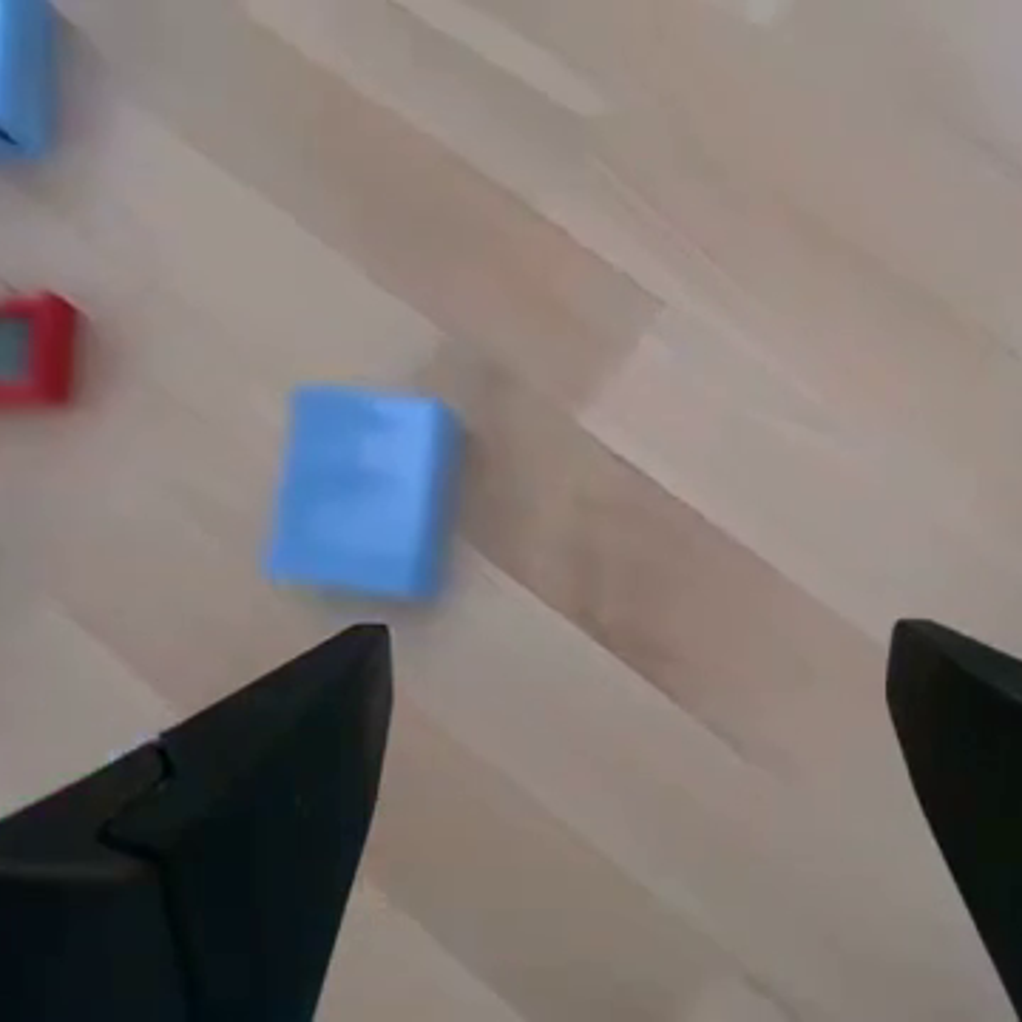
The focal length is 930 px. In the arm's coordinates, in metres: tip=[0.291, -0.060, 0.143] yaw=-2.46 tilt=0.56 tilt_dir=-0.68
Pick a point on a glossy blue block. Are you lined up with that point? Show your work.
Glossy blue block: pixel (376, 441)
Spot straight below the gripper: (675, 676)
Error right in the image: about -0.081 m
Error up in the image: about 0.064 m
Image right, in the arm's axes = (cos(yaw), sin(yaw)) = (cos(-2.46), sin(-2.46)) = (-0.777, -0.630)
Image up, in the arm's axes = (-sin(yaw), cos(yaw)) = (0.630, -0.777)
Move = error right * image right + error up * image up = -0.081 * (-0.777, -0.630) + 0.064 * (0.630, -0.777) = (0.103, 0.001) m
Target = tip + move = (0.291, -0.060) + (0.103, 0.001) = (0.394, -0.059) m
Distance to move = sqrt(0.103^2 + 0.001^2) = 0.103 m
Lined up (within 0.02 m)? 0.103 >= 0.02, so no
